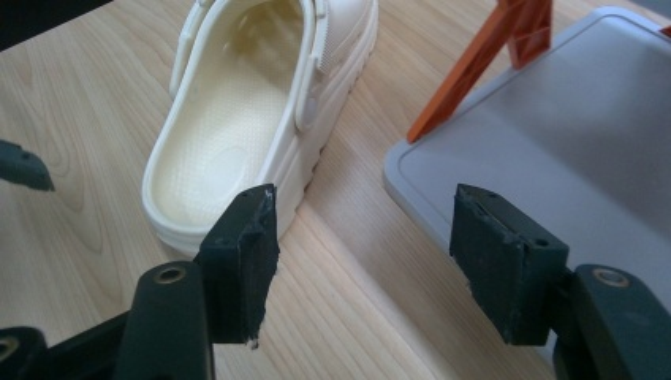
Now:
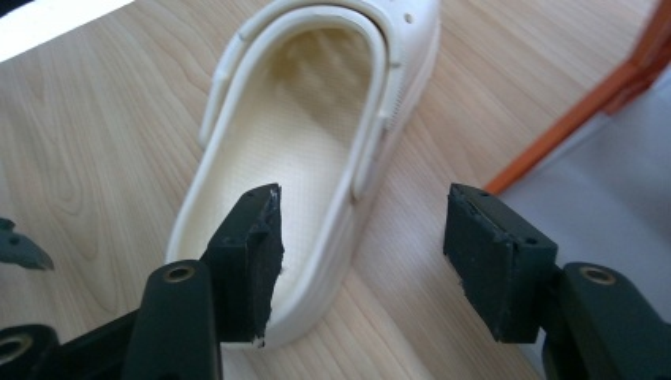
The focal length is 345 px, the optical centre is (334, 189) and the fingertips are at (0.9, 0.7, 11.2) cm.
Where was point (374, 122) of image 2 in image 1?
[307, 62]
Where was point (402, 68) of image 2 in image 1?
[326, 18]
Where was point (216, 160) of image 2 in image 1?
[183, 109]
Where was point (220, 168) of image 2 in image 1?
[188, 117]
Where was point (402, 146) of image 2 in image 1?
[348, 104]
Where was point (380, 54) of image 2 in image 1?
[308, 7]
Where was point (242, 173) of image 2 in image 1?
[209, 125]
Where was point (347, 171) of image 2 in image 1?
[288, 105]
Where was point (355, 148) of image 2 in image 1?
[293, 87]
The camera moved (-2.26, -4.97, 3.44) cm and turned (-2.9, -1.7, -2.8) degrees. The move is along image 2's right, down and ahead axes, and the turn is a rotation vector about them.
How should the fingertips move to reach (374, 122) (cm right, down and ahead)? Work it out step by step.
Same point in image 1: (307, 62)
Lens distortion: small
Without the rotation = (307, 62) rotated by (2.9, 1.7, 2.8) degrees = (324, 41)
Parallax in y = 41 - 122 = -81 px
Pixels from centre = 41 - 189 = -148 px
Depth = (focal length * move down - pixels from centre * move ahead) / parallax = (345 * (-4.97) - (-148) * 3.44) / (-81) = (-1714.65 - (-509.12)) / (-81) = -1205.53 / (-81) = 14.9 cm
Right of the camera = (x - centre x) * depth / focal length = (374 - 334) * 14.9 / 345 = 1.7 cm
Down from the camera = (y - centre y) * depth / focal length = (122 - 189) * 14.9 / 345 = -2.9 cm
Offset = (right, down, depth) - fingertips = (1.7, -2.9, 14.9) - (0.9, 0.7, 11.2) = (0.8, -3.6, 3.7) cm
Is that point where the fingertips would close? no
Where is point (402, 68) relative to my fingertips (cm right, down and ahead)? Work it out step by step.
Same point in image 1: (326, 18)
Lens distortion: small
Without the rotation = (326, 18) rotated by (2.9, 1.7, 2.8) degrees = (345, -4)
Parallax in y = -4 - 68 = -72 px
Pixels from centre = -4 - 189 = -193 px
Depth = (focal length * move down - pixels from centre * move ahead) / parallax = (345 * (-4.97) - (-193) * 3.44) / (-72) = (-1714.65 - (-663.92)) / (-72) = -1050.73 / (-72) = 14.6 cm
Right of the camera = (x - centre x) * depth / focal length = (402 - 334) * 14.6 / 345 = 2.9 cm
Down from the camera = (y - centre y) * depth / focal length = (68 - 189) * 14.6 / 345 = -5.1 cm
Offset = (right, down, depth) - fingertips = (2.9, -5.1, 14.6) - (0.9, 0.7, 11.2) = (2.0, -5.8, 3.4) cm
Is that point where the fingertips would close? no
